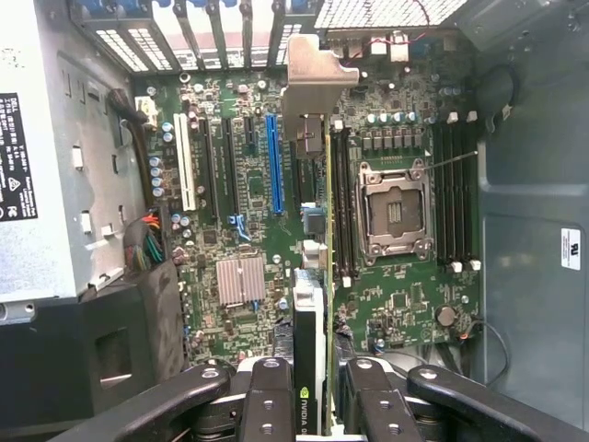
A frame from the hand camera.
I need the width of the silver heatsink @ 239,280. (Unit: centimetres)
roughly 4.3 cm
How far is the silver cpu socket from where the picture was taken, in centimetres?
roughly 36.2 cm
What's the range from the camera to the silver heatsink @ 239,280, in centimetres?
roughly 34.6 cm
